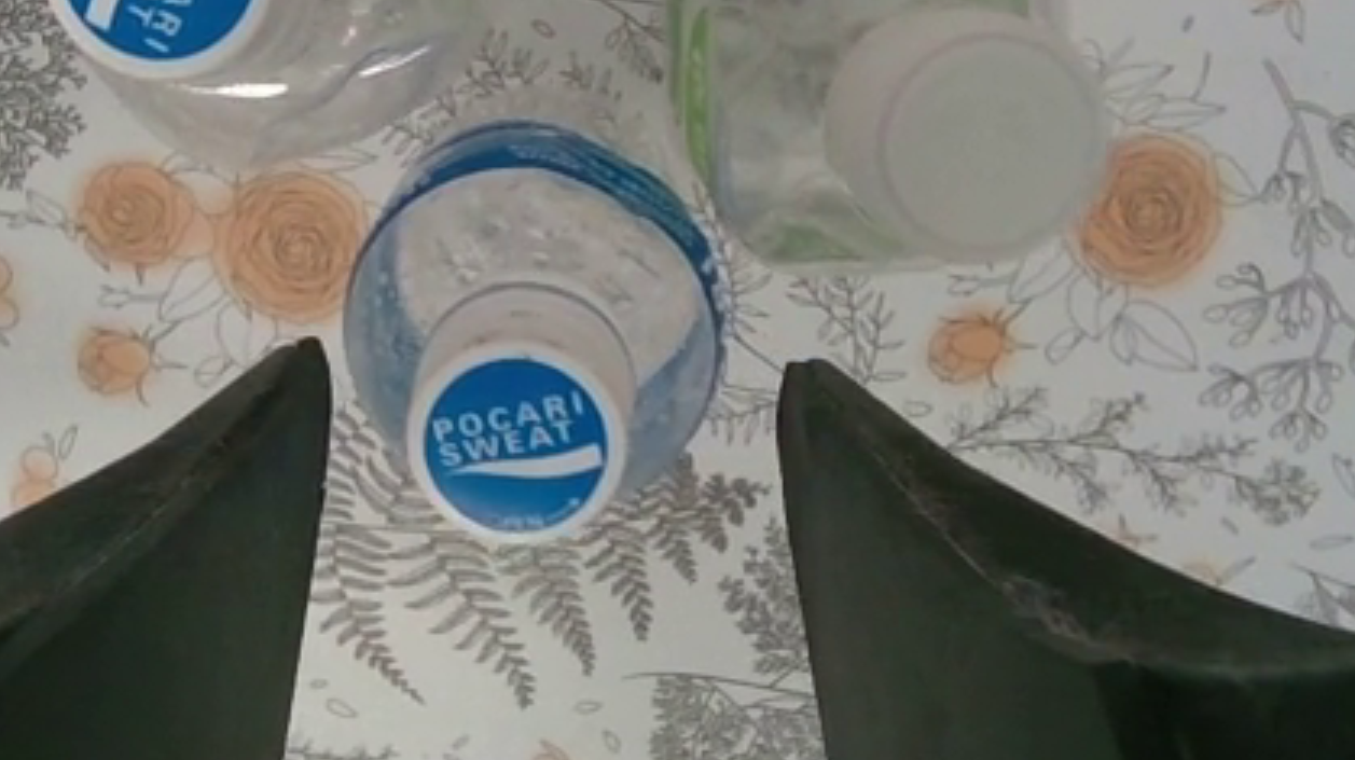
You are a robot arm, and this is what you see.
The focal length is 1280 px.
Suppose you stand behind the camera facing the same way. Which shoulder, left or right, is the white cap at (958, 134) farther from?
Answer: Left.
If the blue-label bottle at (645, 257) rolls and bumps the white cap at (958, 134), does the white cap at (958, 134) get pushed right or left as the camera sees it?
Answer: Right.
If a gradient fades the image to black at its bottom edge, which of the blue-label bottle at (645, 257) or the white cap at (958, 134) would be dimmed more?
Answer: The blue-label bottle.
